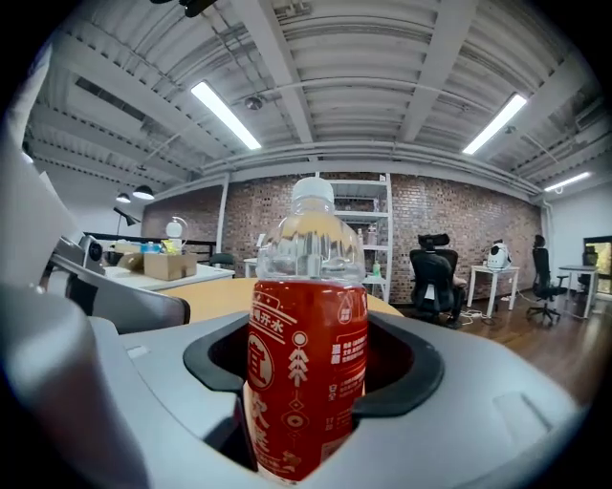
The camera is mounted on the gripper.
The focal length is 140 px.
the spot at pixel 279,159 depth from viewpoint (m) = 2.5
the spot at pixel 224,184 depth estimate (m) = 2.9
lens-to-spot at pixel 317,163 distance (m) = 2.6
